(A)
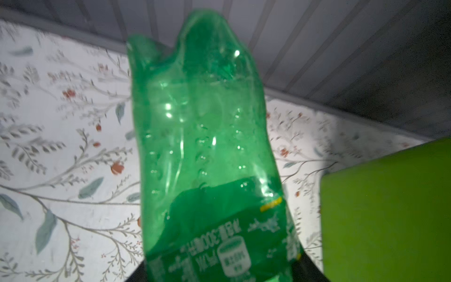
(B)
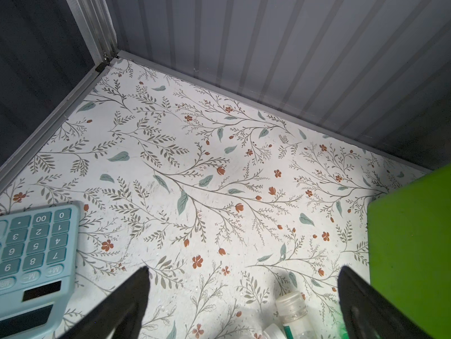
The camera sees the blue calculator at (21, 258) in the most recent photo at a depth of 0.25 m.
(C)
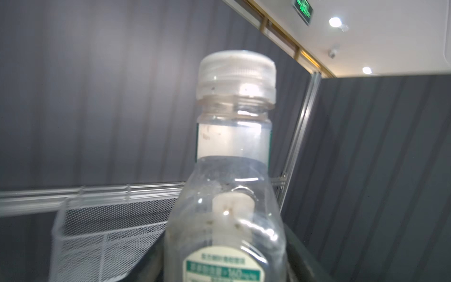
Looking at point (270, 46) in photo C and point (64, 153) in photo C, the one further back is point (270, 46) in photo C.
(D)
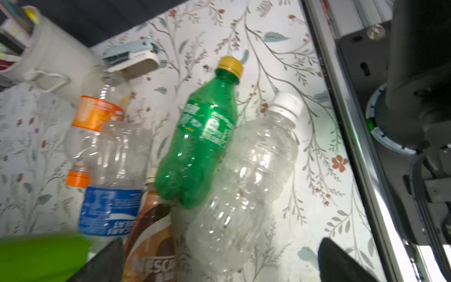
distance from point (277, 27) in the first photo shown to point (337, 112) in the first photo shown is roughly 0.24 m
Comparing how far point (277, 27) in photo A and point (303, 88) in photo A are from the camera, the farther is point (303, 88) in photo A.
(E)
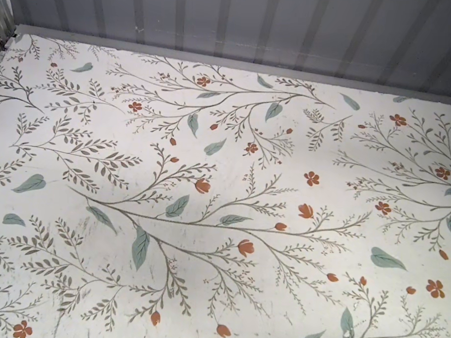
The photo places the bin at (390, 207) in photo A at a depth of 0.17 m.
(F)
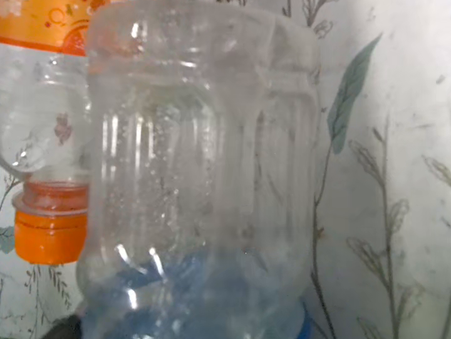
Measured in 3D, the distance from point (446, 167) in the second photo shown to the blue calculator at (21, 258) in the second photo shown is 0.58 m.
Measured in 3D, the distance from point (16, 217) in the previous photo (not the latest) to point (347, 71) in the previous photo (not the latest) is 0.45 m.
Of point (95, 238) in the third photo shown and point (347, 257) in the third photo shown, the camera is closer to point (95, 238) in the third photo shown.
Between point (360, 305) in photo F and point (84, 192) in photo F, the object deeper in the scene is point (84, 192) in photo F.
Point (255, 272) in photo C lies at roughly 0.06 m from the camera.
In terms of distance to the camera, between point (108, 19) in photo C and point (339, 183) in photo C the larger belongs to point (339, 183) in photo C.
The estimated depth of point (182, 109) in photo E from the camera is 0.40 m.
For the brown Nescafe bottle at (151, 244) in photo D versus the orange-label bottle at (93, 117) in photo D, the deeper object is the orange-label bottle.
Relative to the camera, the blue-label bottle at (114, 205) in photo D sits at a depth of 0.22 m.
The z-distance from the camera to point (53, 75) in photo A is 0.23 m.
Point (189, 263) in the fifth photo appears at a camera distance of 0.29 m.
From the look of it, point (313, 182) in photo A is 0.28 m from the camera.
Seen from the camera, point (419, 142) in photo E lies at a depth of 0.42 m.
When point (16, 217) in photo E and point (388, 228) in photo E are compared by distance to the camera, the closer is point (16, 217) in photo E.
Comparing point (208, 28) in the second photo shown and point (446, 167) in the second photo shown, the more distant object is point (208, 28) in the second photo shown.
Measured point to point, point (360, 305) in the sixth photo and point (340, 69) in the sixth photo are 0.07 m apart.
